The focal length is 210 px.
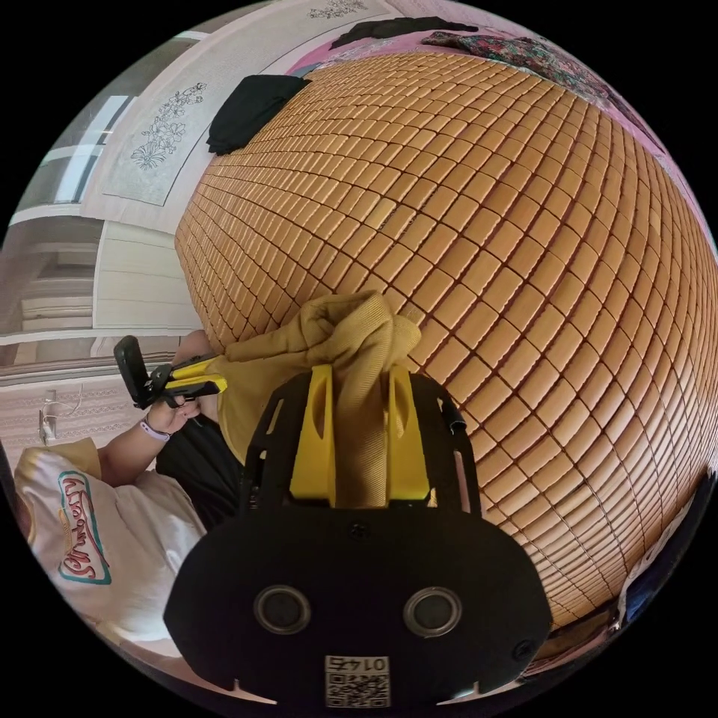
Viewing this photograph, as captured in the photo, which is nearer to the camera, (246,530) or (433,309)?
(246,530)

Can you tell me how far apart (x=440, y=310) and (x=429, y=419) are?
96 mm

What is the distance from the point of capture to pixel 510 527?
4.82 inches

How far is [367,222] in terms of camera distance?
0.551 ft

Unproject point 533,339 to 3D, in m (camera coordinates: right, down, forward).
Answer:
(0.127, -0.019, 0.120)

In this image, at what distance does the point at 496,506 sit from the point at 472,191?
0.273 meters

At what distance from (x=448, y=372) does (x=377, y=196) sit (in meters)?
0.176

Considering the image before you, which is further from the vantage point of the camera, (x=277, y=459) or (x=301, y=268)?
(x=301, y=268)

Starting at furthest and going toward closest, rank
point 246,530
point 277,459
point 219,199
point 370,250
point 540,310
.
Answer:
point 219,199 > point 370,250 > point 540,310 > point 277,459 > point 246,530

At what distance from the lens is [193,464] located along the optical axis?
0.967 feet

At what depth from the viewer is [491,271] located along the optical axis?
5.10 inches

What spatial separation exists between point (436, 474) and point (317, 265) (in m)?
0.202

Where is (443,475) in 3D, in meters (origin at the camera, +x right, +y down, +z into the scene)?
(0.029, 0.037, 0.062)

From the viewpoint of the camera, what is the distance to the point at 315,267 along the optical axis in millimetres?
196

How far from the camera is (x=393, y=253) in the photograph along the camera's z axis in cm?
15.8

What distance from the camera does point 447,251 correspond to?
14.1 cm

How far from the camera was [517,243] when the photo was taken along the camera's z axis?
0.118 m

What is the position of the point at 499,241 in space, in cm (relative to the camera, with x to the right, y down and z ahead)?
(11.0, -9.6, 12.4)

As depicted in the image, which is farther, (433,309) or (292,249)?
(292,249)

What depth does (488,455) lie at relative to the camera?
0.136 metres

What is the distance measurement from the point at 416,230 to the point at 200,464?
486mm

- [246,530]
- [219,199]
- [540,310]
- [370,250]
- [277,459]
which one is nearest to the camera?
[246,530]

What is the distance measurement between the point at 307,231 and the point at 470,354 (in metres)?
0.207
